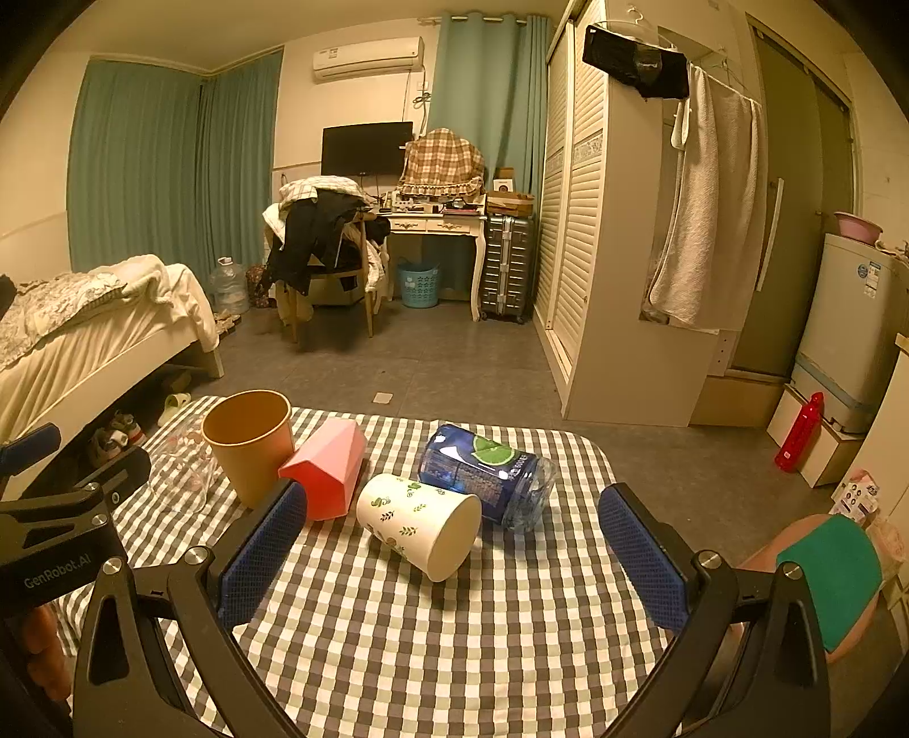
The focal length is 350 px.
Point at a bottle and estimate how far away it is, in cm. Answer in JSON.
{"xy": [512, 482], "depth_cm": 25.8}
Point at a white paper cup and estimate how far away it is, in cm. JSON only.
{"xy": [427, 524], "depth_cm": 21.9}
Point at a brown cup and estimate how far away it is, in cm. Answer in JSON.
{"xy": [247, 429], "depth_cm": 30.4}
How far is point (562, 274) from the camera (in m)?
1.786
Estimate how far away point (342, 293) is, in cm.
230.3
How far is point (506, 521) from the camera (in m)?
0.261
